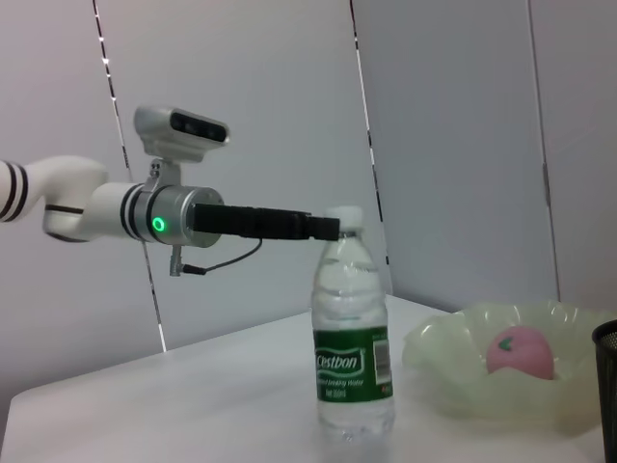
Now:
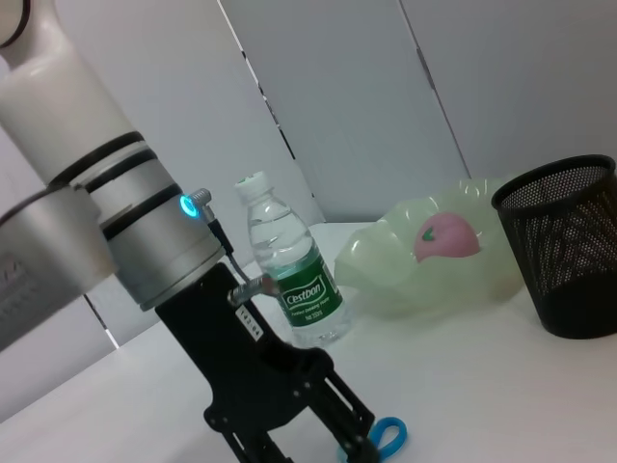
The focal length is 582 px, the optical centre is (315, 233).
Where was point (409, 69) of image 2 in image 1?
[529, 179]
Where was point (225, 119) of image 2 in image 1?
[331, 170]
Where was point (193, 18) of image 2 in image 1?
[332, 73]
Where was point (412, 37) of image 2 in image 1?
[542, 150]
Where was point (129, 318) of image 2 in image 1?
[185, 327]
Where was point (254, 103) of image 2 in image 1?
[362, 164]
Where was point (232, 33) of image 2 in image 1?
[363, 95]
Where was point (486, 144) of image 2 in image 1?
[588, 273]
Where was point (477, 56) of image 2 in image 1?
[604, 188]
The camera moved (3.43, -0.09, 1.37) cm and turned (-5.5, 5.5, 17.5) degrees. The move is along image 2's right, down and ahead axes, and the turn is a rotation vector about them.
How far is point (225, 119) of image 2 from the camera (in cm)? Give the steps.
Match in image 1: (331, 170)
Lens distortion: small
With the camera's turn undone = (331, 170) rotated by (5.5, -5.5, -17.5) degrees = (247, 120)
Disparity in x = 247 - 225 = 22 px
Pixels from centre = 247 - 315 = -68 px
Depth = (focal length × move right - pixels from centre × move ahead) / disparity = (582 × 3.43 - (-68) × 1.37) / 22 = (1996.26 - (-93.16)) / 22 = 2089.42 / 22 = 95.0 cm
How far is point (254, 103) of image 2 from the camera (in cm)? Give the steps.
Match in image 1: (362, 164)
Lens distortion: small
With the camera's turn undone = (362, 164) rotated by (5.5, -5.5, -17.5) degrees = (275, 105)
Disparity in x = 275 - 254 = 21 px
Pixels from centre = 275 - 315 = -40 px
Depth = (focal length × move right - pixels from centre × move ahead) / disparity = (582 × 3.43 - (-40) × 1.37) / 21 = (1996.26 - (-54.8)) / 21 = 2051.06 / 21 = 97.7 cm
